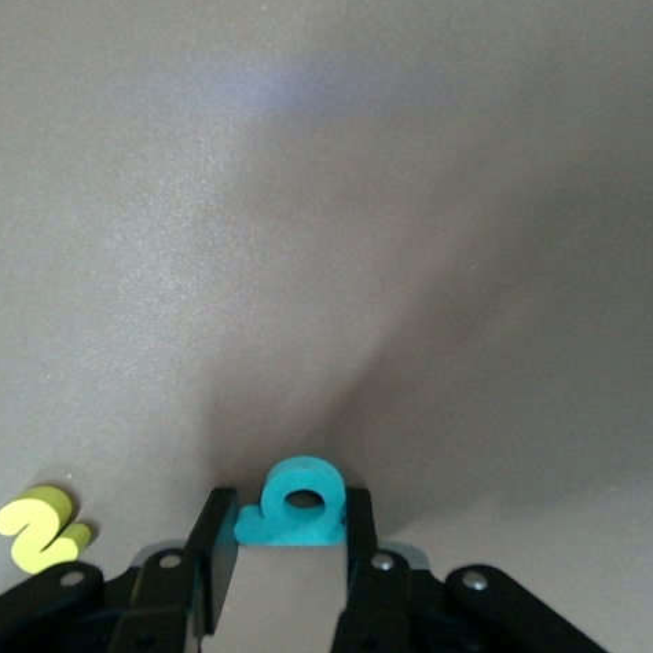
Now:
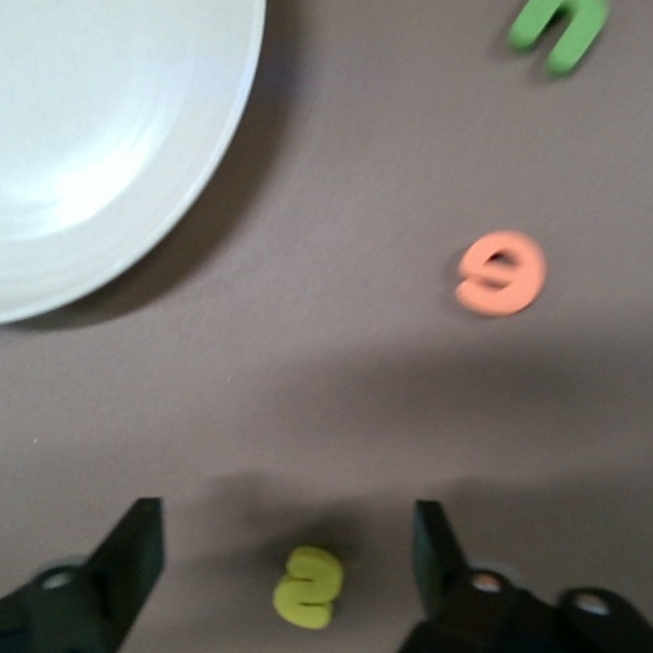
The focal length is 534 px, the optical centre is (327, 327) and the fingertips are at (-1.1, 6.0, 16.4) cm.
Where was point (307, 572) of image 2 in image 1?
[18, 520]
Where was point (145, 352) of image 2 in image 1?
out of view
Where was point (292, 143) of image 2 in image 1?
out of view
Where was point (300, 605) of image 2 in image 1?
[41, 552]
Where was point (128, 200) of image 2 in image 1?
out of view
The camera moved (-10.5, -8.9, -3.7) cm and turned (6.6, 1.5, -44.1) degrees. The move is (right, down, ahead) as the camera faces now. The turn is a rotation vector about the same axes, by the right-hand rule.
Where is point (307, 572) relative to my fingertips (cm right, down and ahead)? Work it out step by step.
Match in image 1: (18, 520)
Lens distortion: small
Corrected for the turn = (18, 520) rotated by (-6.6, -1.5, 44.1) degrees = (-79, 299)
Shift in x = -79 - 307 = -386 px
Pixels from centre = -79 - 327 = -406 px
Depth = (focal length * move right - pixels from centre * move ahead) / shift = (534 * (-10.5) - (-406) * (-3.7)) / (-386) = (-5607 - 1502.2) / (-386) = -7109.2 / (-386) = 18.4 cm
Right of the camera = (x - centre x) * depth / focal length = (307 - 327) * 18.4 / 534 = -0.7 cm
Down from the camera = (y - centre y) * depth / focal length = (572 - 327) * 18.4 / 534 = 8.4 cm
Offset = (right, down, depth) - fingertips = (-0.7, 8.4, 18.4) - (-1.1, 6.0, 16.4) = (0.4, 2.4, 2.0) cm
Between the fingers? no
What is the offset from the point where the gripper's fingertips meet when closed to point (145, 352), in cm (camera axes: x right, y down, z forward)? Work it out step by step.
Match in image 1: out of view, so can't triangulate
Depth ≈ 19.3 cm
Right of the camera = (x - centre x) * depth / focal length = (145 - 327) * 19.3 / 534 = -6.6 cm
Down from the camera = (y - centre y) * depth / focal length = (352 - 327) * 19.3 / 534 = 0.9 cm
Offset = (right, down, depth) - fingertips = (-6.6, 0.9, 19.3) - (-1.1, 6.0, 16.4) = (-5.5, -5.1, 2.9) cm
Between the fingers? no
